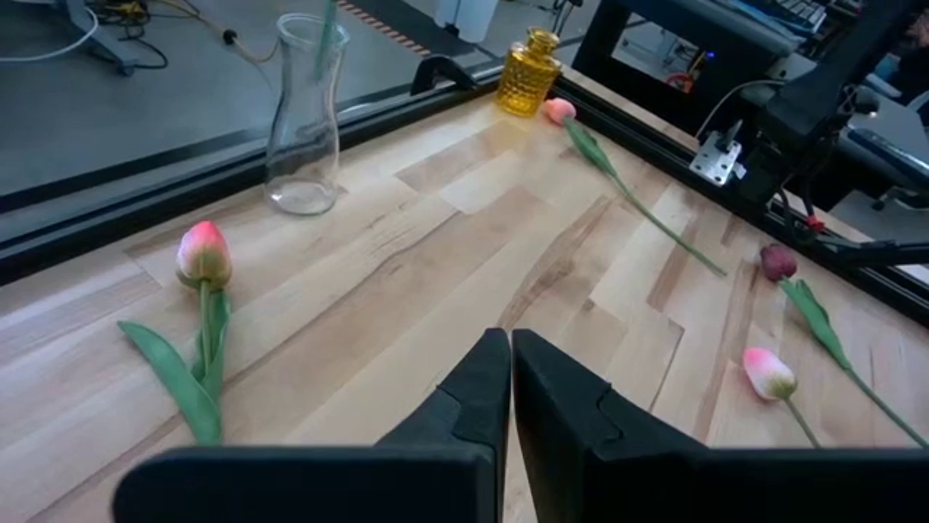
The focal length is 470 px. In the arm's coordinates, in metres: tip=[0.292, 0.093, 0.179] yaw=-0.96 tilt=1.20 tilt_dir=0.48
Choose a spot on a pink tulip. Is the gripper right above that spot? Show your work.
Pink tulip: at (205, 263)
Spot straight below the gripper: below the image
Offset right in the image ~ -0.135 m
Offset up in the image ~ 0.149 m
Image right, in the arm's axes = (cos(yaw), sin(yaw)) = (cos(-0.96), sin(-0.96)) = (0.574, -0.819)
Image up, in the arm's axes = (-sin(yaw), cos(yaw)) = (0.819, 0.574)
Move = offset right * image right + offset up * image up = -0.135 * (0.574, -0.819) + 0.149 * (0.819, 0.574) = (0.045, 0.196) m
Goal = tip + move = (0.292, 0.093) + (0.045, 0.196) = (0.337, 0.289) m
Length of the move = sqrt(0.045**2 + 0.196**2) = 0.201 m
Lined up (within 0.02 m)? 0.201 >= 0.02, so no
